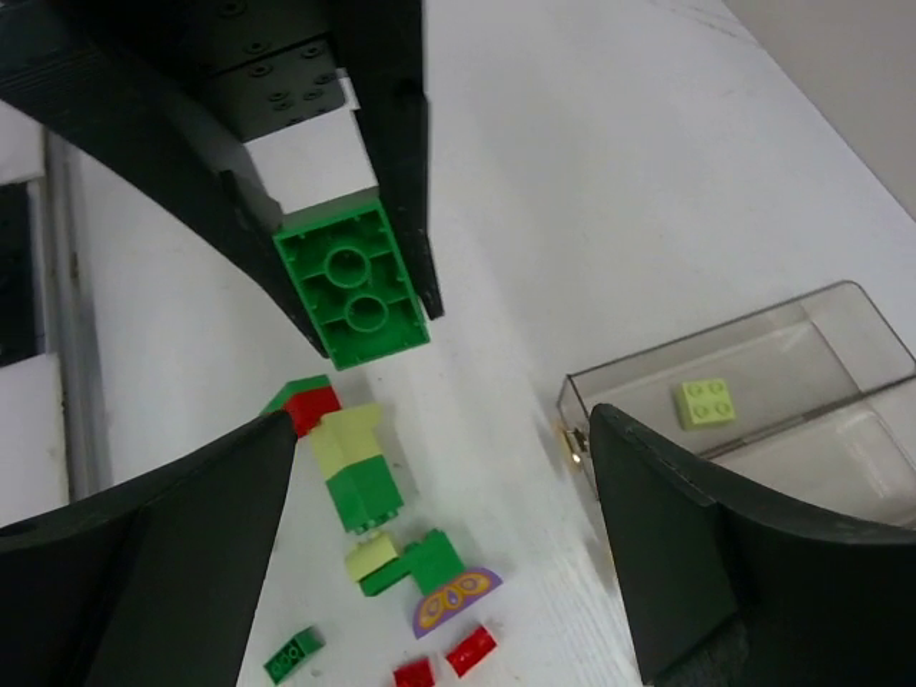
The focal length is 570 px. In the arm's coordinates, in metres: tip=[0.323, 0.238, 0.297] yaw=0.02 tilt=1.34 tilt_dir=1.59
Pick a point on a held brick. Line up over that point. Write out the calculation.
Held brick: pixel (351, 281)
Spot straight below the gripper: (456, 546)
Gap right in the picture ≈ -0.027 m
Gap up in the picture ≈ 0.045 m
Picture right, in the arm's axes = (cos(yaw), sin(yaw)) = (cos(0.02), sin(0.02)) = (1.000, 0.020)
Picture up, in the arm's axes = (-sin(yaw), cos(yaw)) = (-0.020, 1.000)
Move = gap right · picture right + gap up · picture up = -0.027 · (1.000, 0.020) + 0.045 · (-0.020, 1.000) = (-0.028, 0.044) m
Target = tip + move = (0.323, 0.238) + (-0.028, 0.044) = (0.295, 0.282) m
Distance to move = √((-0.028)² + 0.044²) = 0.052 m
Already lined up (within 0.02 m)? 0.052 ≥ 0.02, so no
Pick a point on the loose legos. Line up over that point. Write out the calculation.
Loose legos: pixel (351, 474)
Spot straight below the gripper: (456, 546)
Gap right in the picture ≈ -0.069 m
Gap up in the picture ≈ 0.044 m
Picture right, in the arm's axes = (cos(yaw), sin(yaw)) = (cos(0.02), sin(0.02)) = (1.000, 0.020)
Picture up, in the arm's axes = (-sin(yaw), cos(yaw)) = (-0.020, 1.000)
Move = gap right · picture right + gap up · picture up = -0.069 · (1.000, 0.020) + 0.044 · (-0.020, 1.000) = (-0.070, 0.043) m
Target = tip + move = (0.323, 0.238) + (-0.070, 0.043) = (0.253, 0.281) m
Distance to move = √((-0.070)² + 0.043²) = 0.082 m
Already lined up (within 0.02 m)? 0.082 ≥ 0.02, so no
